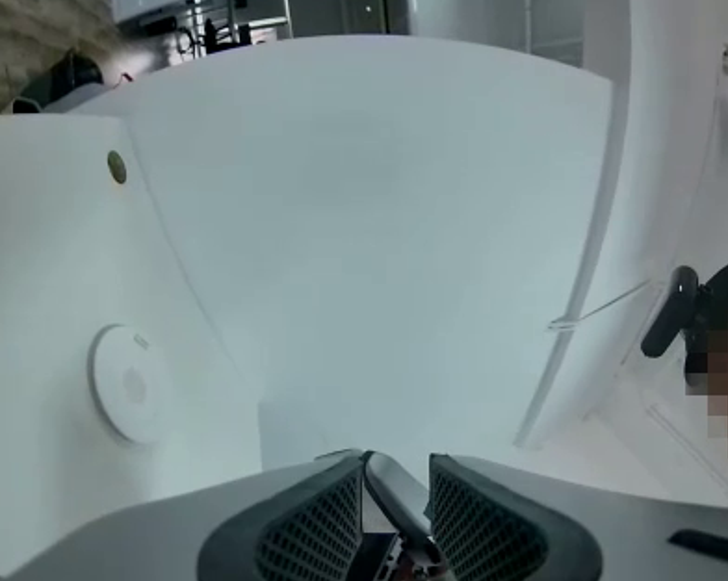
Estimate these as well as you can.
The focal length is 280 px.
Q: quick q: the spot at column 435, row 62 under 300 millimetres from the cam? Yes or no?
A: no
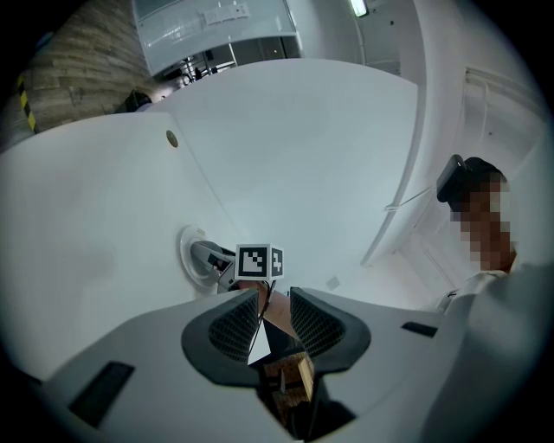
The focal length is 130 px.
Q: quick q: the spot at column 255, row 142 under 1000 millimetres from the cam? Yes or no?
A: yes
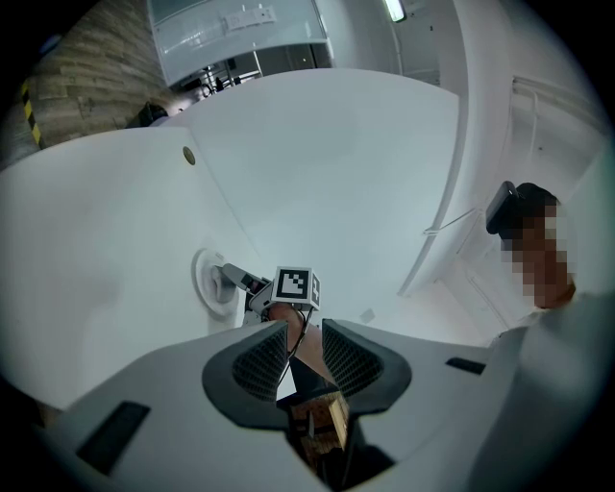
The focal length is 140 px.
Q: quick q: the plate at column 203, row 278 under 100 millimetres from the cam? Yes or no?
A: no
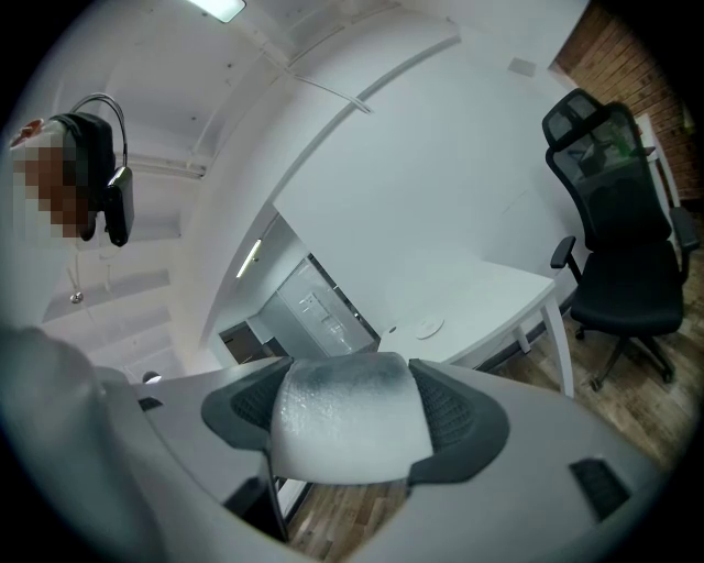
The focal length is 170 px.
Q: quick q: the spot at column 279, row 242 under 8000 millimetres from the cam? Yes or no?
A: yes
